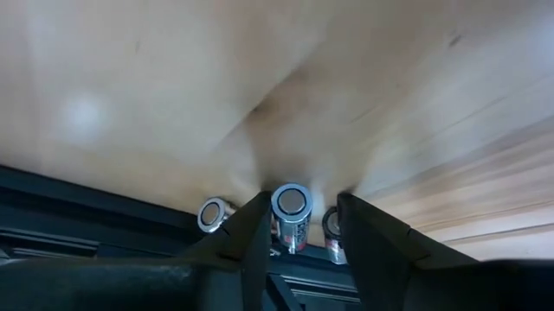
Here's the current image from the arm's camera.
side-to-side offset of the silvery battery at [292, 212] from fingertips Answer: left 0.2 inches
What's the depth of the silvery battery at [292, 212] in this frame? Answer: approx. 3.9 inches
